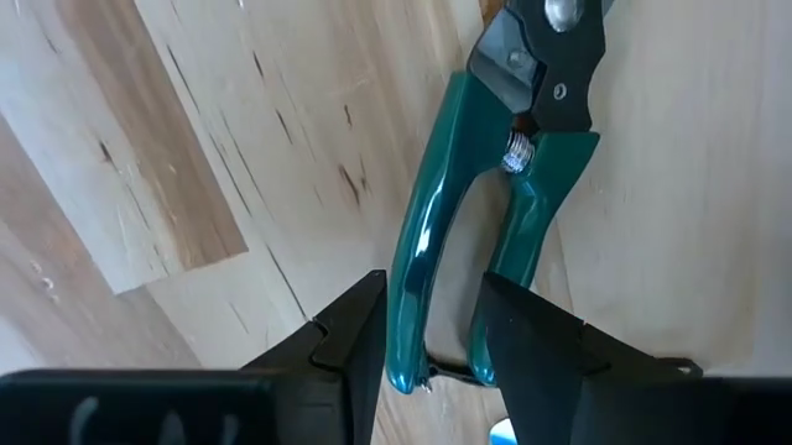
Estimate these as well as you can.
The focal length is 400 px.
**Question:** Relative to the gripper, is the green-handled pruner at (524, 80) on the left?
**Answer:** no

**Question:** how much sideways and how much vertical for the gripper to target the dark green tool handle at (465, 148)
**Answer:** right 0.8 cm / up 3.8 cm

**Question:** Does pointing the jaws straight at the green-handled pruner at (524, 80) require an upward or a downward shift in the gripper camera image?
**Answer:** up

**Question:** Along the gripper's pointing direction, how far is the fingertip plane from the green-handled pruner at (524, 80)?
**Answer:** 2.0 cm

